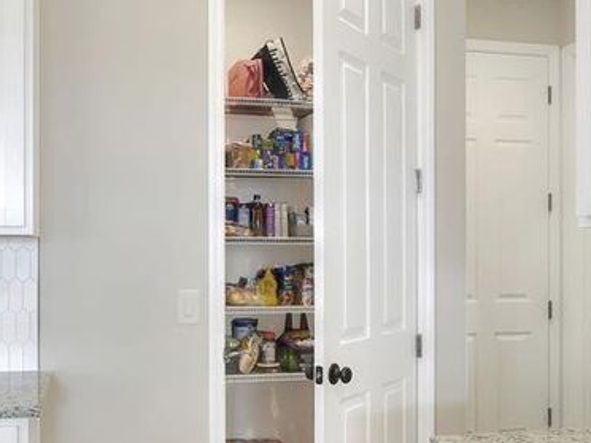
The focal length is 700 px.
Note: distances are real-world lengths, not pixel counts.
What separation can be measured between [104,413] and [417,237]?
4.31 feet

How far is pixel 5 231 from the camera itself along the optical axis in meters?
2.02

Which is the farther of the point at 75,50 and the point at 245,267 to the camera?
the point at 245,267

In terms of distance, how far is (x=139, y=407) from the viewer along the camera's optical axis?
2350 millimetres

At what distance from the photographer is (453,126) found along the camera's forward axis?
2.81 meters

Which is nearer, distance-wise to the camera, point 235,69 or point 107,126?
point 107,126

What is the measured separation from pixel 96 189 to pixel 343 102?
0.88 m

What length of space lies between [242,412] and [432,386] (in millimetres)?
1259

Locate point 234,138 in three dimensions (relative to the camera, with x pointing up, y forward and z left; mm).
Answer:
(404, 3554, 319)

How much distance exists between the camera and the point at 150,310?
7.85 feet

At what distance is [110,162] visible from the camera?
2.39m

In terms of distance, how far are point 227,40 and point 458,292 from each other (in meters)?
1.76

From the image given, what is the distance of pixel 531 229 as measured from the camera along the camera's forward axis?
12.9ft

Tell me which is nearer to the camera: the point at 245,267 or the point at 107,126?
the point at 107,126

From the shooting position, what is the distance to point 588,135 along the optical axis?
160 centimetres

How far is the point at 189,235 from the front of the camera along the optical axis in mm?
2457

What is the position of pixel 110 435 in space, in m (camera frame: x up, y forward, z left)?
(-0.75, 2.31, 0.64)

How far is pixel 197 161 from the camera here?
8.17 ft

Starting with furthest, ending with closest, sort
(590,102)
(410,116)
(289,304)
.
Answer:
1. (289,304)
2. (410,116)
3. (590,102)

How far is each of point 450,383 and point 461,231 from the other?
59cm

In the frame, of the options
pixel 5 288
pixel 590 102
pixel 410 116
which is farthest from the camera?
pixel 410 116

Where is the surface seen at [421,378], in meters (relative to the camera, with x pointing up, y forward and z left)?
(-0.60, 2.64, -0.47)

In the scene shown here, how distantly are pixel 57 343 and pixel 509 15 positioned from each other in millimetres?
3000
